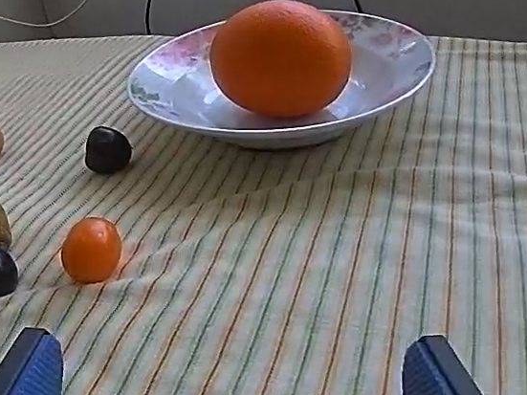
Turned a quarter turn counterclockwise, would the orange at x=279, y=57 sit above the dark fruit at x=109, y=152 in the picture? Yes.
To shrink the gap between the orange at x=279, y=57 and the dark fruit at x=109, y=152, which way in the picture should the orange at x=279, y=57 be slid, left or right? Left.
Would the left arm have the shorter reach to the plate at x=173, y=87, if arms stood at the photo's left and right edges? Yes.
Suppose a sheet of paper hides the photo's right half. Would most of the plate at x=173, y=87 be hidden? No.
